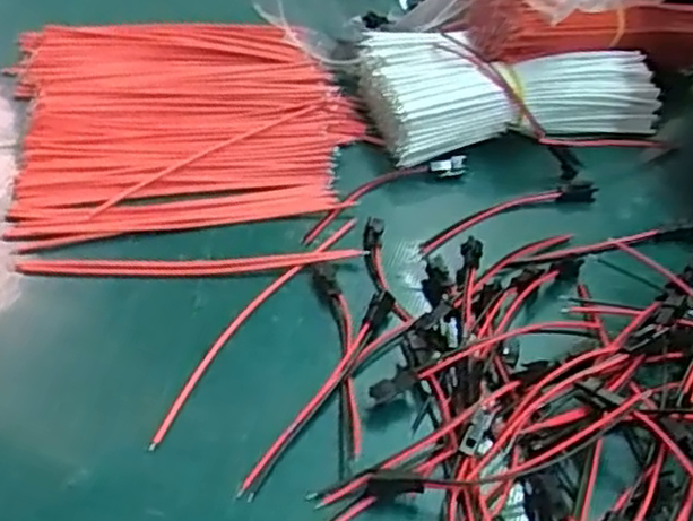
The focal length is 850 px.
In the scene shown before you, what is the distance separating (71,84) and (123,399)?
0.20m

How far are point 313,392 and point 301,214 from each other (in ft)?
0.34

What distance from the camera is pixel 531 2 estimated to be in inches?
15.98

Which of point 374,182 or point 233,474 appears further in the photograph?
point 374,182

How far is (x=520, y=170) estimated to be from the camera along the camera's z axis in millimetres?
411

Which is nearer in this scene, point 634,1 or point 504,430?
point 504,430

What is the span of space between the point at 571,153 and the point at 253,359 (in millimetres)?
189

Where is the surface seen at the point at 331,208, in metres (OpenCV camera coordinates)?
(-0.007, -0.024, 0.390)

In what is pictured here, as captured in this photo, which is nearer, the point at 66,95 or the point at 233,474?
the point at 233,474

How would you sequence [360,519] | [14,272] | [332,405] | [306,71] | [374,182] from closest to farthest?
[360,519], [332,405], [14,272], [374,182], [306,71]

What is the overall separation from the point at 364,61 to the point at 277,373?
0.19 metres

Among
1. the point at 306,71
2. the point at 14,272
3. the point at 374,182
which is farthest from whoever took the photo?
the point at 306,71

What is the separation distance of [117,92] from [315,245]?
140 millimetres

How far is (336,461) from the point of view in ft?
0.97

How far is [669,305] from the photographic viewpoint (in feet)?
1.10

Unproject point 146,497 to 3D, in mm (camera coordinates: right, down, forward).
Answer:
(-66, 78, 282)

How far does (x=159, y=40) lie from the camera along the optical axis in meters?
0.46

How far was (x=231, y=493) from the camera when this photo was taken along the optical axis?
0.28 meters

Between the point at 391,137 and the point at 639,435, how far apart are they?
182mm

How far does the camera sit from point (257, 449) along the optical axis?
0.979 ft

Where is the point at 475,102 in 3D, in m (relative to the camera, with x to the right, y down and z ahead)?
(0.062, -0.076, 0.408)

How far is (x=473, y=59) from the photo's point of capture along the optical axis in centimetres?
42.1

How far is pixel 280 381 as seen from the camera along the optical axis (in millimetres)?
320
